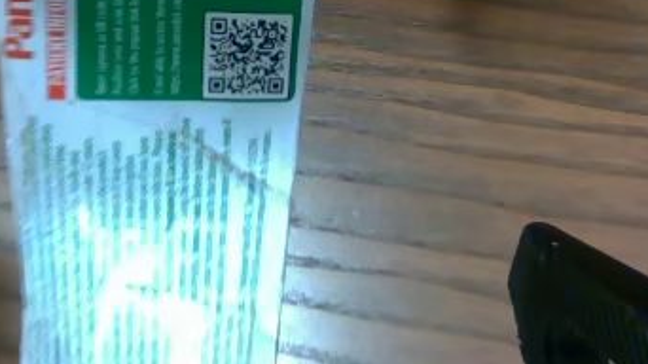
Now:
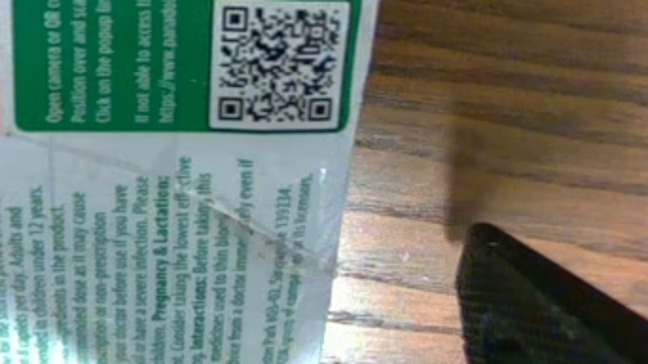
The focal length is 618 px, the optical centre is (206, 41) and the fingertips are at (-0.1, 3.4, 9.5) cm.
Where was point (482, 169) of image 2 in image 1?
[410, 143]
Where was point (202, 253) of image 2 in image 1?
[198, 184]
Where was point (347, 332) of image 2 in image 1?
[313, 274]
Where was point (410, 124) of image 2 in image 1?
[353, 108]
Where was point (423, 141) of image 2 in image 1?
[364, 121]
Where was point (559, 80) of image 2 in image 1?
[464, 75]
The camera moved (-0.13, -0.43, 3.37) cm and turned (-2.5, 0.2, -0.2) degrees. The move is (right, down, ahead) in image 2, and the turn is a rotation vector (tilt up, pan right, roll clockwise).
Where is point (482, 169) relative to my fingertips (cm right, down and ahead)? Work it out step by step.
Same point in image 1: (410, 143)
Lens distortion: small
Corrected for the turn = (410, 143) rotated by (2.5, -0.2, 0.2) degrees = (406, 116)
Disparity in x = 406 - 482 = -76 px
Pixels from centre = 406 - 206 = 200 px
Depth = (focal length * move right - pixels from centre * move ahead) / disparity = (618 * (-0.13) - 200 * 3.37) / (-76) = (-80.34 - 674) / (-76) = -754.34 / (-76) = 9.9 cm
Right of the camera = (x - centre x) * depth / focal length = (482 - 206) * 9.9 / 618 = 4.4 cm
Down from the camera = (y - centre y) * depth / focal length = (169 - 41) * 9.9 / 618 = 2.1 cm
Offset = (right, down, depth) - fingertips = (4.4, 2.1, 9.9) - (-0.1, 3.4, 9.5) = (4.5, -1.3, 0.4) cm
Between the fingers? maybe
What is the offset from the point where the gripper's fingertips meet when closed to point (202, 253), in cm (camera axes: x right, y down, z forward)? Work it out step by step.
Same point in image 1: (198, 184)
Lens distortion: small
Corrected for the turn = (198, 184) rotated by (2.5, -0.2, 0.2) degrees = (195, 156)
Disparity in y = 156 - 253 = -97 px
Pixels from centre = 156 - 41 = 115 px
Depth = (focal length * move down - pixels from centre * move ahead) / disparity = (618 * (-0.43) - 115 * 3.37) / (-97) = (-265.74 - 387.55) / (-97) = -653.29 / (-97) = 6.7 cm
Right of the camera = (x - centre x) * depth / focal length = (202 - 206) * 6.7 / 618 = 0.0 cm
Down from the camera = (y - centre y) * depth / focal length = (253 - 41) * 6.7 / 618 = 2.3 cm
Offset = (right, down, depth) - fingertips = (0.0, 2.3, 6.7) - (-0.1, 3.4, 9.5) = (0.1, -1.1, -2.8) cm
Between the fingers? no
